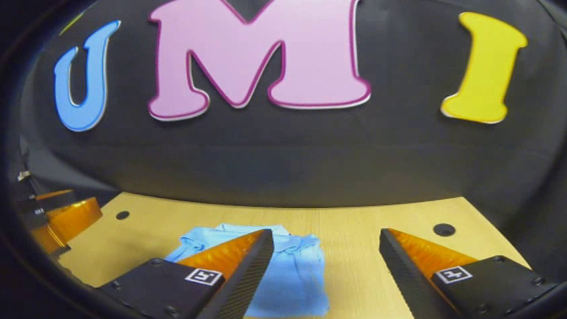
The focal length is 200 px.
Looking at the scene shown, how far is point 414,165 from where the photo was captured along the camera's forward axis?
1.210 ft

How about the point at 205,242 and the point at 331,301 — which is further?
the point at 205,242

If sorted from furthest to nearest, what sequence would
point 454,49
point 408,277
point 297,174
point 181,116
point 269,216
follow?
point 269,216, point 297,174, point 181,116, point 454,49, point 408,277

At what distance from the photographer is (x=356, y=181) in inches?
16.45

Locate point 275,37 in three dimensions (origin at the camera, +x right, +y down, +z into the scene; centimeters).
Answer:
(-2.3, -20.0, 24.1)

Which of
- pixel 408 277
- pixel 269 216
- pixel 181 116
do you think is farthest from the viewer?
pixel 269 216

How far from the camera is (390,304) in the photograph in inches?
8.26

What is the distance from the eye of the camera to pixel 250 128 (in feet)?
1.136

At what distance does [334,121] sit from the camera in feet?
1.061

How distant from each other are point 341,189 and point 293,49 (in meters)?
0.343

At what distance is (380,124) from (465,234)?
1.255 feet

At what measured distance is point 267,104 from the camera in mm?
313

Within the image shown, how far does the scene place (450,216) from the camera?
0.372m

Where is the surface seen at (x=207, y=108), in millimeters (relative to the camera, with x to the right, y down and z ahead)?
(-138, -98, 326)

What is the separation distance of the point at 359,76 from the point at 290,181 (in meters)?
0.272

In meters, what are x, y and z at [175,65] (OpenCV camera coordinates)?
(-0.202, -0.182, 0.271)

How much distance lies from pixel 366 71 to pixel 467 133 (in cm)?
28.5

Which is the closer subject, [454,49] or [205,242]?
[454,49]

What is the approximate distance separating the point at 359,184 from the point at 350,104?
21.4 cm

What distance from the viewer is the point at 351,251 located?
36.0cm

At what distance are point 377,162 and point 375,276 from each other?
26.0 cm

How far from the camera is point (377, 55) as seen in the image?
239 millimetres

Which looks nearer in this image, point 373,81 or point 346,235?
point 373,81
